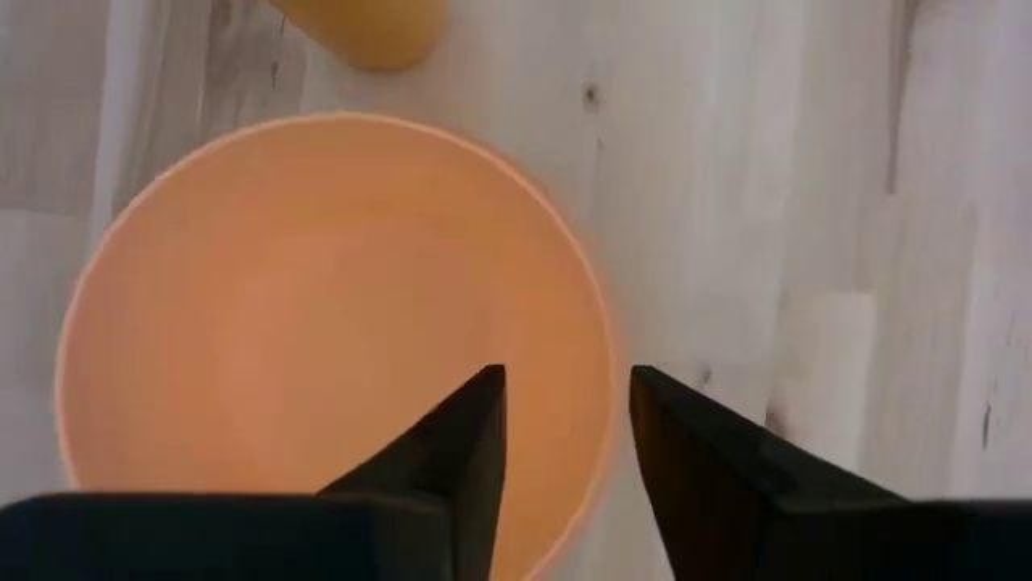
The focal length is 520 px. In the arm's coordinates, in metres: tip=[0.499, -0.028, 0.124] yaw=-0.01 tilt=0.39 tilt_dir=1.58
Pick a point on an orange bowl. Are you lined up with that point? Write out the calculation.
Orange bowl: pixel (342, 260)
Going straight down, the gripper lands at: (549, 351)
Gap right in the image ≈ -0.087 m
Gap up in the image ≈ 0.035 m
Image right, in the arm's axes = (cos(yaw), sin(yaw)) = (cos(-0.01), sin(-0.01)) = (1.000, -0.010)
Image up, in the arm's axes = (-sin(yaw), cos(yaw)) = (0.010, 1.000)
Move = gap right · image right + gap up · image up = -0.087 · (1.000, -0.010) + 0.035 · (0.010, 1.000) = (-0.087, 0.036) m
Goal = tip + move = (0.499, -0.028) + (-0.087, 0.036) = (0.412, 0.008) m
Length of the move = √((-0.087)² + 0.036²) = 0.094 m
Lined up (within 0.02 m)? 0.094 ≥ 0.02, so no
